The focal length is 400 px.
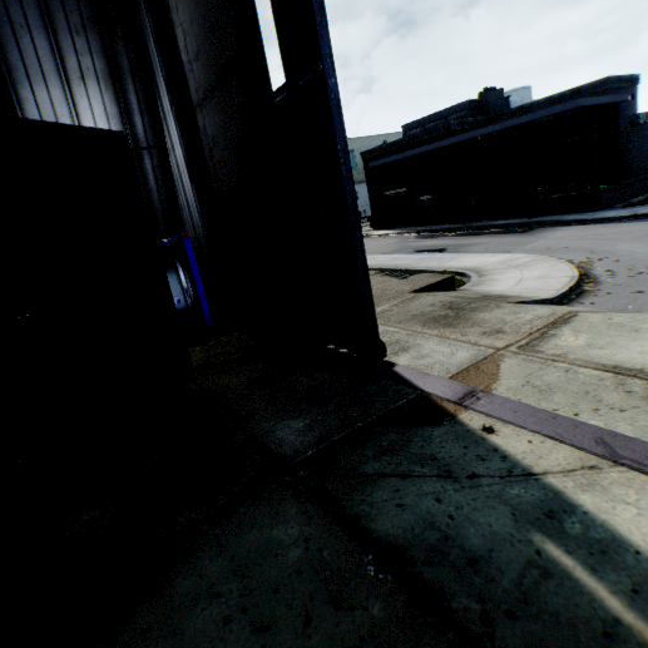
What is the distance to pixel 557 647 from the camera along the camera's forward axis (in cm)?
284

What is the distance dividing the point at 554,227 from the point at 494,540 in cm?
2228

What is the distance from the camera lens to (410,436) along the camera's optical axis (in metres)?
5.29

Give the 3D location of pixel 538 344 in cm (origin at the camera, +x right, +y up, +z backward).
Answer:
(367, -32, -720)

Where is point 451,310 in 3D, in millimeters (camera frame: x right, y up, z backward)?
(3020, 354, -9789)

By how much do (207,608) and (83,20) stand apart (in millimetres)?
14886

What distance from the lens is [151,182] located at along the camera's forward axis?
535 inches

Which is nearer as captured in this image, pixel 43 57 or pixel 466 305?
pixel 466 305

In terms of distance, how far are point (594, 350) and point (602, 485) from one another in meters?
3.24

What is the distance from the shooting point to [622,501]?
12.6 feet

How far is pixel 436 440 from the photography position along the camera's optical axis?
5.13 metres

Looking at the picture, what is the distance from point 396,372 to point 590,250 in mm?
12945

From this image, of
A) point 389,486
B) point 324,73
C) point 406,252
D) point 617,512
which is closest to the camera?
point 617,512

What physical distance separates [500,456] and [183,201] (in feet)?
40.6

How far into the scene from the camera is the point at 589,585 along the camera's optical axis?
10.4 feet

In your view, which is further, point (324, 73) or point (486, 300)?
point (486, 300)

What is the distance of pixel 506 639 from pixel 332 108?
6.43 m

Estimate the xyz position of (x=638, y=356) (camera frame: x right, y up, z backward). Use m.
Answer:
(4.57, -0.46, -6.21)

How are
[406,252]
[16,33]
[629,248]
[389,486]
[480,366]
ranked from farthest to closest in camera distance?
1. [406,252]
2. [629,248]
3. [16,33]
4. [480,366]
5. [389,486]

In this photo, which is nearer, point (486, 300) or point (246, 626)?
point (246, 626)

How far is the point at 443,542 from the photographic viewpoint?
3.73 meters

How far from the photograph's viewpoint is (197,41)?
28.9 ft

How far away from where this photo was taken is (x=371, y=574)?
11.6 feet
